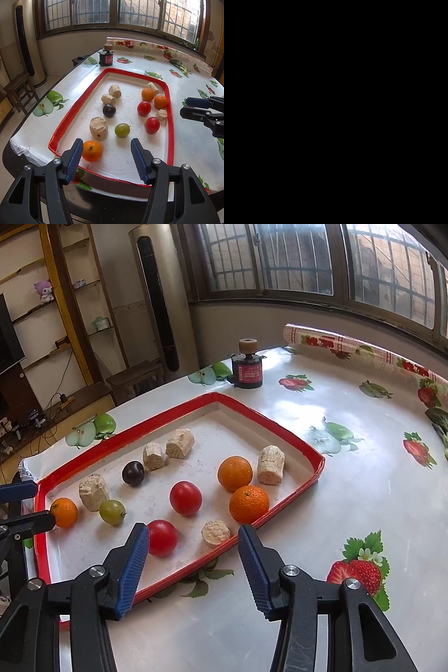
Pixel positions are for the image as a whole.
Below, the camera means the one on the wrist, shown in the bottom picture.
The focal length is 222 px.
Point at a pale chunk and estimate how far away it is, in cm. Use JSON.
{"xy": [215, 532], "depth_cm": 17.6}
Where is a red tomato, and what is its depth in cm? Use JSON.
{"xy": [162, 537], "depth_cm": 17.2}
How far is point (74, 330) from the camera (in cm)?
141.3
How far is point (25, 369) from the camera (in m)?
1.38
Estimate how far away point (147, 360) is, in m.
1.98
